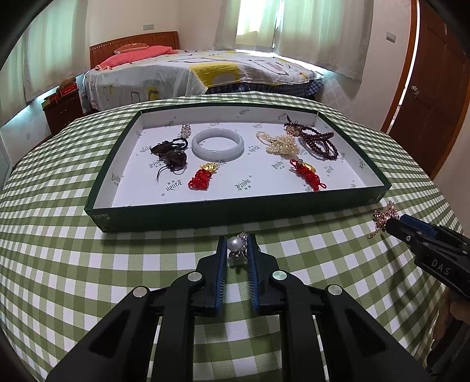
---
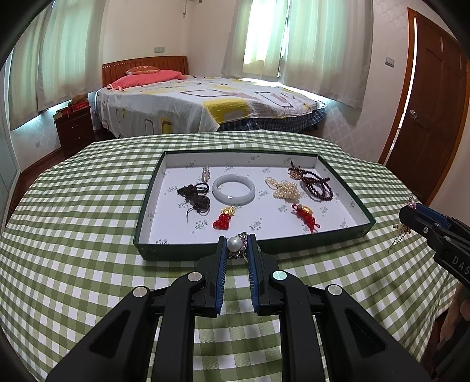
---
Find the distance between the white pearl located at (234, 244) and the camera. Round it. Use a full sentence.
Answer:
Looking through the camera, the white pearl located at (234, 244) is about 0.12 meters away.
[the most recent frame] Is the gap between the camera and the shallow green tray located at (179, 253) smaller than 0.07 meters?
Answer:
No.
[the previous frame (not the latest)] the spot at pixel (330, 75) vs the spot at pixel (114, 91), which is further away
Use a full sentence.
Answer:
Comparing how far the spot at pixel (330, 75) and the spot at pixel (114, 91) are from the camera, the farther is the spot at pixel (330, 75).
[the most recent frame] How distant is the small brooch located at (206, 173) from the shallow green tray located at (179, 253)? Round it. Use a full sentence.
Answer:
In the real scene, the shallow green tray located at (179, 253) and the small brooch located at (206, 173) are separated by 0.17 meters, point to point.
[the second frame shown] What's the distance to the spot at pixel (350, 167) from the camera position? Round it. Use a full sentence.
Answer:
The spot at pixel (350, 167) sits 0.44 meters from the camera.
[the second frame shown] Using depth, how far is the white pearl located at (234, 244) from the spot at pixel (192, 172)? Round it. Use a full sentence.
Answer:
A string stretched from the white pearl located at (234, 244) to the spot at pixel (192, 172) would measure 0.23 meters.
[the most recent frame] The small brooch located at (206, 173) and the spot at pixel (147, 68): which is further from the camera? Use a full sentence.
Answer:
Of the small brooch located at (206, 173) and the spot at pixel (147, 68), the camera is farther from the spot at pixel (147, 68).
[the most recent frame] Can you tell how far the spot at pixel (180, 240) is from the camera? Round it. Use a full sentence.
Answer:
Measured from the camera, the spot at pixel (180, 240) is 0.21 meters away.
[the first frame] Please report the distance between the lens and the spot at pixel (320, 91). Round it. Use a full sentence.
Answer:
The spot at pixel (320, 91) has a depth from the camera of 1.39 meters.
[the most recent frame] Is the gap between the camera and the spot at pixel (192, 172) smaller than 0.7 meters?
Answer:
Yes.
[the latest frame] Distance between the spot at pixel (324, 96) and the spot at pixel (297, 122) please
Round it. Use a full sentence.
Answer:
The actual distance between the spot at pixel (324, 96) and the spot at pixel (297, 122) is close to 0.63 meters.
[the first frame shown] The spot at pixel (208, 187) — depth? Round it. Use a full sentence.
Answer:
The distance from the camera to the spot at pixel (208, 187) comes out to 0.18 meters.
